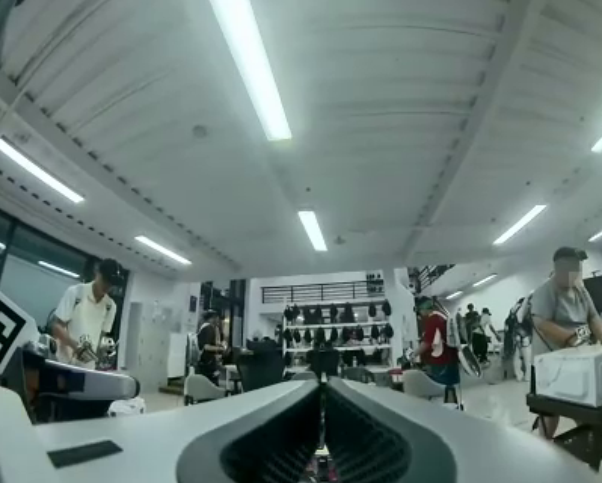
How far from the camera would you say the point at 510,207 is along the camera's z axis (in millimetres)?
2710

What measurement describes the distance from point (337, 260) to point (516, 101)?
3.495 meters

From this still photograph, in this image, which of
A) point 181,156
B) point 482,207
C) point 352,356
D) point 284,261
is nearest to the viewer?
point 181,156

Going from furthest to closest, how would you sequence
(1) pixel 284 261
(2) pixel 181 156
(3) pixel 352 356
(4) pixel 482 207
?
(1) pixel 284 261 → (3) pixel 352 356 → (4) pixel 482 207 → (2) pixel 181 156

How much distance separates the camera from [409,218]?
10.875 ft

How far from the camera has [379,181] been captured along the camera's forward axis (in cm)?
265.5

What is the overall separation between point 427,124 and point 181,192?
2894 mm

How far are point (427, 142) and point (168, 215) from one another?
3.522m

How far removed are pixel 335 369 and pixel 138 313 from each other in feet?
12.882

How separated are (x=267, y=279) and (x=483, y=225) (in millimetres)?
4085

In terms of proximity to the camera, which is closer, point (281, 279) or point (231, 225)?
point (231, 225)

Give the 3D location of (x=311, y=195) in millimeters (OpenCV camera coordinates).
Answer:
(130, -593, 2930)

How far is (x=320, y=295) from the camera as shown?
13.930ft

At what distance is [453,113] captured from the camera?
171.3cm

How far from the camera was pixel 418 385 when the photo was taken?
1694mm

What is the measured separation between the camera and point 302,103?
1809 millimetres

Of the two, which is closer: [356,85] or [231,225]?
[356,85]

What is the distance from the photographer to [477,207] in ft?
9.265

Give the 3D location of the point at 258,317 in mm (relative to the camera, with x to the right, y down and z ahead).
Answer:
(-823, 1428, 4165)

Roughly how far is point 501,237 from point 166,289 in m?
6.355

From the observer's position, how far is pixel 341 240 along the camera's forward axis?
136.05 inches

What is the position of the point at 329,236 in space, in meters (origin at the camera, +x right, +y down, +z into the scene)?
(0.479, -0.093, 3.819)
